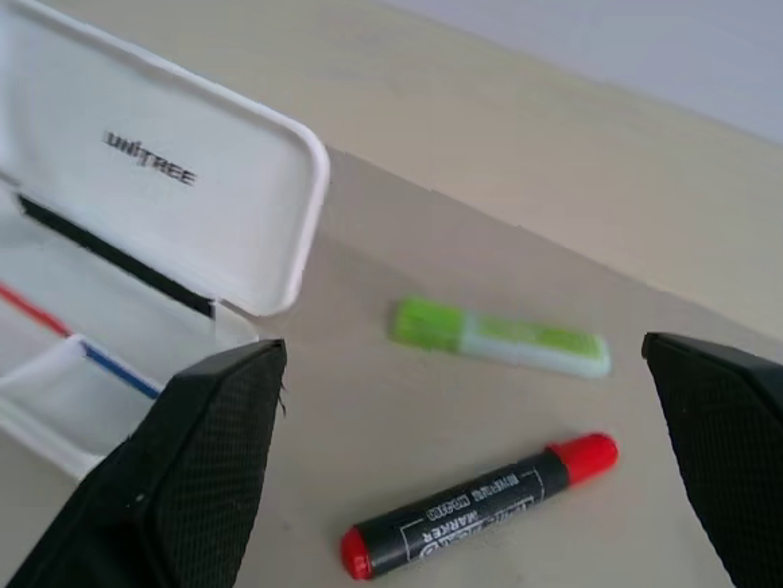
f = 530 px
**Question:** For a two-finger grasp, how wide is the red marker at [477, 509]? Tell me briefly.
**Answer:** Best guess: 1.9 centimetres.

**Question:** Pick the nearer of the lime-green highlighter at [500, 337] and the red marker at [477, 509]. Answer in a sentence.
**Answer:** The closer one is the red marker.

